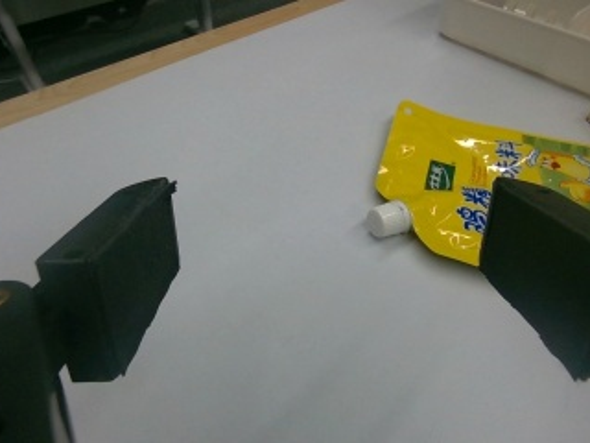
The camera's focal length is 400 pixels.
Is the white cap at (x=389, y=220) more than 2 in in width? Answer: No
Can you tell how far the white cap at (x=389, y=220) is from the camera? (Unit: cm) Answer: Maybe 24.6 cm.
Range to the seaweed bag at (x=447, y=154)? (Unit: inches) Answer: Looks like 12.0 in.
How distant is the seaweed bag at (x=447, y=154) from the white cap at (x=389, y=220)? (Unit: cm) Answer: They're about 9.6 cm apart.
